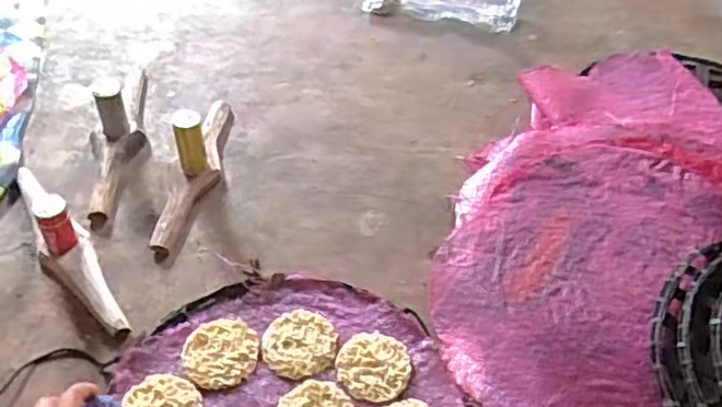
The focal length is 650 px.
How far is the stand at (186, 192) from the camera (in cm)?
83.4
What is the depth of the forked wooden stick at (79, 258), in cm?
75.1
